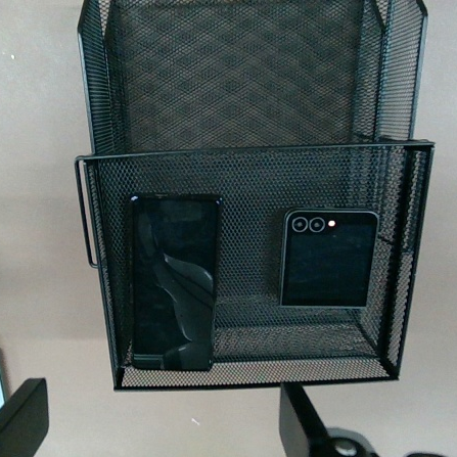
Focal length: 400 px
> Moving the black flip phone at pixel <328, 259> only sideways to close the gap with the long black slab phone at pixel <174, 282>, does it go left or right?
left
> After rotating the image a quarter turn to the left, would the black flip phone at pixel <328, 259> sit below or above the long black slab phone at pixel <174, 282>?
above
